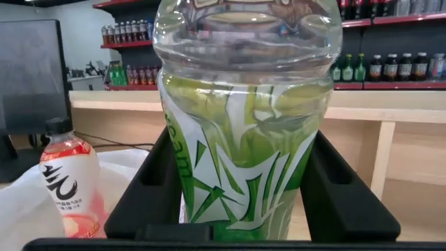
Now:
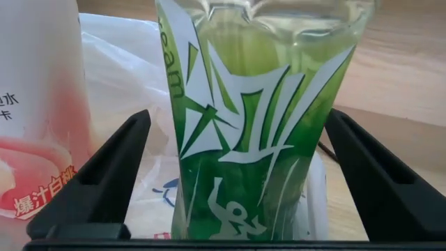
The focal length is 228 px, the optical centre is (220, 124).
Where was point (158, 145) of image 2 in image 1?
hidden
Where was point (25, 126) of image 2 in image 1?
[83, 208]
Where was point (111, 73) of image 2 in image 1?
[113, 176]
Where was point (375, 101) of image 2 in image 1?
hidden
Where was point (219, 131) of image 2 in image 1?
moved
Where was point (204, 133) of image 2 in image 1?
moved
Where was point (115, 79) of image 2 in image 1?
[115, 178]
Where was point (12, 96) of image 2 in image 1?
[80, 199]
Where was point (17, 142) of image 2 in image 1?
[80, 214]
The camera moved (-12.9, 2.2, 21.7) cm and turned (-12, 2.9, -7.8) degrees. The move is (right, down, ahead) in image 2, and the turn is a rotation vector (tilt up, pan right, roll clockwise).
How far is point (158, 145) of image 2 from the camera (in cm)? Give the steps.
Same point in image 1: hidden, so can't triangulate
Depth ≈ 24.2 cm
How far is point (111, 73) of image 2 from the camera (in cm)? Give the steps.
Same point in image 1: (113, 176)
Lens distortion: small
Without the rotation = (113, 176) rotated by (12, -2.9, 7.8) degrees = (98, 112)
Parallax in y = 112 − 73 = 39 px
Pixels from centre = 112 − 124 = -12 px
Depth = (focal length × move down − pixels from centre × move ahead) ÷ parallax = (228 × 2.2 − (-12) × 21.7) ÷ 39 = (501.6 − (-260.4)) ÷ 39 = 762 ÷ 39 = 19.5 cm
